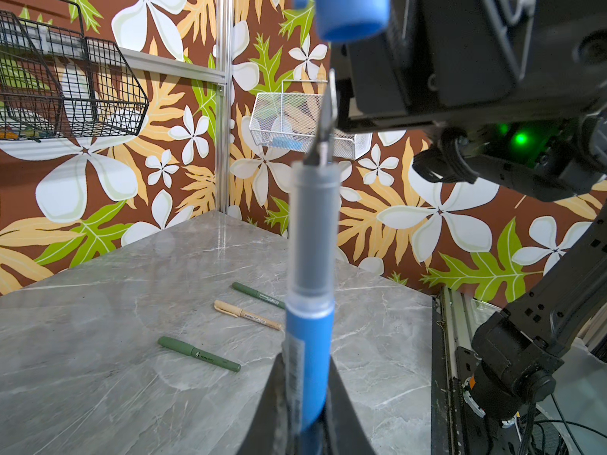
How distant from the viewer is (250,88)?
73.1 centimetres

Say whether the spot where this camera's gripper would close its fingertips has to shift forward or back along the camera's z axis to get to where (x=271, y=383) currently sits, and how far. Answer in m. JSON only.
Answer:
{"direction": "back", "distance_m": 0.018}

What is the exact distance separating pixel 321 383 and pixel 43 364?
49.0cm

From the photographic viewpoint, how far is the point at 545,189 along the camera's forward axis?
173mm

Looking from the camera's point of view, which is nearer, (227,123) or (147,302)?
(147,302)

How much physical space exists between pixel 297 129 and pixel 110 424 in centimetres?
65.4

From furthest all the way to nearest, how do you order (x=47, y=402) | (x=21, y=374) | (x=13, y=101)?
(x=13, y=101) → (x=21, y=374) → (x=47, y=402)

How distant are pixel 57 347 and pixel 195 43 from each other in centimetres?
66.3

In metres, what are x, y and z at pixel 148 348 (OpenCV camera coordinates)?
(-0.244, 0.178, 0.401)

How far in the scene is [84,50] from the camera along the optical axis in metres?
0.420

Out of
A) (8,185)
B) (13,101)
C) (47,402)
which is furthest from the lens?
(8,185)

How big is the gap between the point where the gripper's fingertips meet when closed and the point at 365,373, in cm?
38.7

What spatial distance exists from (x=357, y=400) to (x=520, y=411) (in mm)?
235

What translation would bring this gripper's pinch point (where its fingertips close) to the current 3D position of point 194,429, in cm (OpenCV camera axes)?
(-13.6, 18.6, 22.4)

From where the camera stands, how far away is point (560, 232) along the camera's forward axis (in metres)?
0.531

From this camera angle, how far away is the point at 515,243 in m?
0.574

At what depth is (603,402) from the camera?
0.445m

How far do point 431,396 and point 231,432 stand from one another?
30.7cm

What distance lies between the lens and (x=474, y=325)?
0.569 metres

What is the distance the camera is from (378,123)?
0.109 m

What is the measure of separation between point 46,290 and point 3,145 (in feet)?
0.786

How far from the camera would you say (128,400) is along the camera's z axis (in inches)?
13.18

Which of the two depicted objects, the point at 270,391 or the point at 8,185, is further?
the point at 8,185

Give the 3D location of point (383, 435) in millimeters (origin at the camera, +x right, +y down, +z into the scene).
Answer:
(108, 264, 348)

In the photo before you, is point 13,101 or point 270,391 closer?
point 270,391

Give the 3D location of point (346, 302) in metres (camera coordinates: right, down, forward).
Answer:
(0.094, 0.155, 0.567)

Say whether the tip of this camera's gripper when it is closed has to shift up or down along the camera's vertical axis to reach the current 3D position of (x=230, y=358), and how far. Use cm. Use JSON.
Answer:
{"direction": "down", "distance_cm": 14.6}
